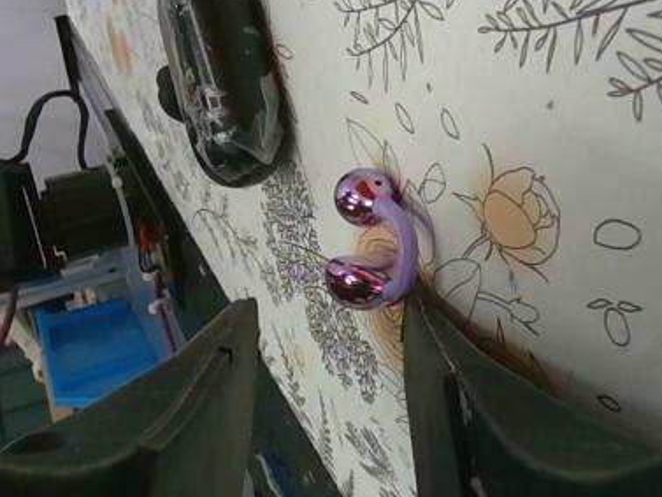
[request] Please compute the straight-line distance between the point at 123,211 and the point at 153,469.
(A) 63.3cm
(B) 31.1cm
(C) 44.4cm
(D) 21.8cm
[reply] (C) 44.4cm
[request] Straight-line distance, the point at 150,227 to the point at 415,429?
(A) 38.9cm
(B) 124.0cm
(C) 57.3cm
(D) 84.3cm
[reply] (A) 38.9cm
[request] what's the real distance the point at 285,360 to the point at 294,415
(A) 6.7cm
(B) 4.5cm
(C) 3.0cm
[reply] (C) 3.0cm
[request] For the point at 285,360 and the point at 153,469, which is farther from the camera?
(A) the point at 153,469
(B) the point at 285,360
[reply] (B) the point at 285,360
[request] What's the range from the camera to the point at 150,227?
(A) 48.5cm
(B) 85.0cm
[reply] (A) 48.5cm
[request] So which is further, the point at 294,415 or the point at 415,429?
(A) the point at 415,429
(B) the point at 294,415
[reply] (B) the point at 294,415
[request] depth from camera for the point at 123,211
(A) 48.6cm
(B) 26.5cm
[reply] (A) 48.6cm
